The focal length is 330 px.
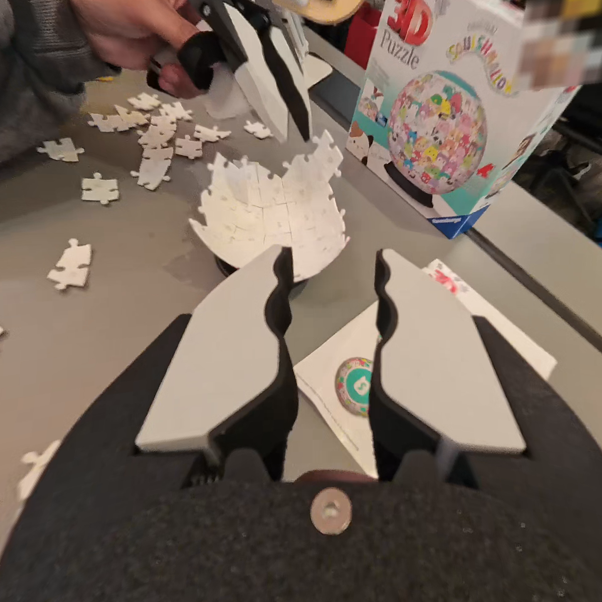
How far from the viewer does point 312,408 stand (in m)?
0.245

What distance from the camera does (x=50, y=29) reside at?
9.73 inches

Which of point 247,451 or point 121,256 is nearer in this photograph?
point 247,451

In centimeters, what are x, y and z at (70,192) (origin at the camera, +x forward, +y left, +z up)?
(31.5, 20.3, 9.9)

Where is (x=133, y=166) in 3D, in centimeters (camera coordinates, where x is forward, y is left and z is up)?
(34.7, 16.6, 13.7)

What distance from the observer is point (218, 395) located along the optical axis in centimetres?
7.4

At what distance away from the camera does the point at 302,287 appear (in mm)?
300

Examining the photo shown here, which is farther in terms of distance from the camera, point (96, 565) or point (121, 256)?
point (121, 256)

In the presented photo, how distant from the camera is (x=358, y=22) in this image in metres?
2.127

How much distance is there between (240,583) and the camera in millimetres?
46

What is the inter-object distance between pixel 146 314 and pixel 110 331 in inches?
0.96

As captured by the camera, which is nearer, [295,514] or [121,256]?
[295,514]

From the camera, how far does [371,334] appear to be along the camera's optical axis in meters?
0.283

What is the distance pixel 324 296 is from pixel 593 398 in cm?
26.1

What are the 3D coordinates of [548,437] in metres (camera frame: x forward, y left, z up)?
(0.061, -0.047, -0.026)

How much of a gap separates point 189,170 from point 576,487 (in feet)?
1.264

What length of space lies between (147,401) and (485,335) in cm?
8.0

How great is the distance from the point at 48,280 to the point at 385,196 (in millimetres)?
333

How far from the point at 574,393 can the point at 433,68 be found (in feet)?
1.079

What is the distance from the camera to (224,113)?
26.0 cm

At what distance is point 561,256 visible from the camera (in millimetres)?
386
